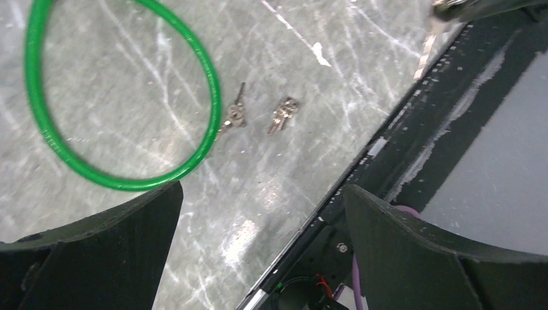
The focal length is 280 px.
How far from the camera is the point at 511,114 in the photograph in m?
0.414

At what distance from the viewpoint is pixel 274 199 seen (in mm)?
350

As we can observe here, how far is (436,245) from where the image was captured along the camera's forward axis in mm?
72

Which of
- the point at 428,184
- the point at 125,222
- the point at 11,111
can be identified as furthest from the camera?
the point at 428,184

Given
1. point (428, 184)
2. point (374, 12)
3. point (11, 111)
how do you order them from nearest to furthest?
point (11, 111), point (374, 12), point (428, 184)

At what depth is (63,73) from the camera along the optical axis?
0.289m

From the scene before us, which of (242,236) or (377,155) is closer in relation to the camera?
(242,236)

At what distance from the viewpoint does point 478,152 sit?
0.406 metres

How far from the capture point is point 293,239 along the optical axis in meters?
0.360

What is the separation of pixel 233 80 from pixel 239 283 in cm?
24.6

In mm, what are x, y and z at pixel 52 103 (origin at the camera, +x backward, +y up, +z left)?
(-289, 53, 227)

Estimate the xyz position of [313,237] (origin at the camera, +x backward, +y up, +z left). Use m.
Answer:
(-0.360, -0.105, -0.050)

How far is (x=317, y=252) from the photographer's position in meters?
0.360

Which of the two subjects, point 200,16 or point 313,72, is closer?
point 200,16

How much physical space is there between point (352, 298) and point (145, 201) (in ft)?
1.181

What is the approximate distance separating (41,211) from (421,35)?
1.638 ft

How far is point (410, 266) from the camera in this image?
3.10 inches

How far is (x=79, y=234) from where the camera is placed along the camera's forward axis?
79 mm

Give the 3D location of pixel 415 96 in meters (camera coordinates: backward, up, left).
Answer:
(-0.380, 0.078, -0.190)

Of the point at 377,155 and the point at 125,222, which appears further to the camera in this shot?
the point at 377,155

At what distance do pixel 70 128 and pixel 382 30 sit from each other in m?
0.382

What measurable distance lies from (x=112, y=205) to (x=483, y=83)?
50.8 centimetres

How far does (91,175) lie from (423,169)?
1.335ft
